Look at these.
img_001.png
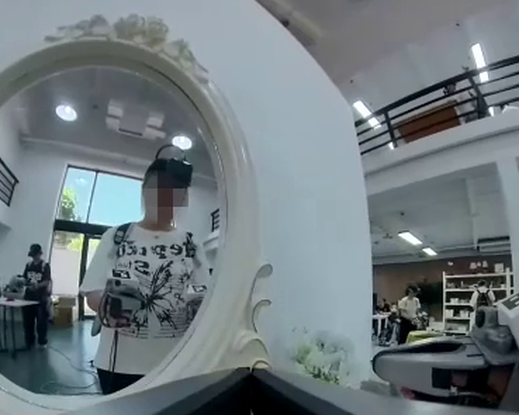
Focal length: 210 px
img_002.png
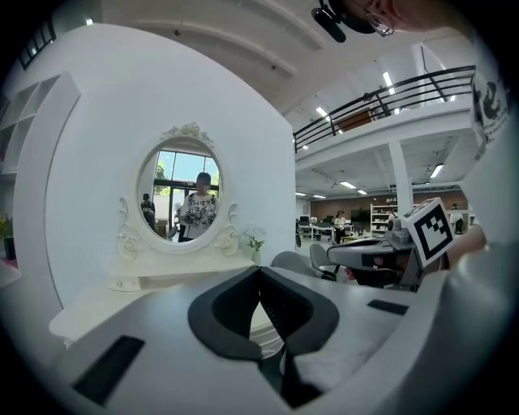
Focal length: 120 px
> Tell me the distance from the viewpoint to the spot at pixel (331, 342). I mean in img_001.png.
32.9 cm
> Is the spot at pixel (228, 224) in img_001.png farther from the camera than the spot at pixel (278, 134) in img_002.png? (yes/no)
No
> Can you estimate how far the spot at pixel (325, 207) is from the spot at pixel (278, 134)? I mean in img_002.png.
442.2 cm
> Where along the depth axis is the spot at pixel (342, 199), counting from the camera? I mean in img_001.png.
70.5 cm
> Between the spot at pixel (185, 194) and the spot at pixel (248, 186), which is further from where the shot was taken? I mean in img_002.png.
The spot at pixel (248, 186)
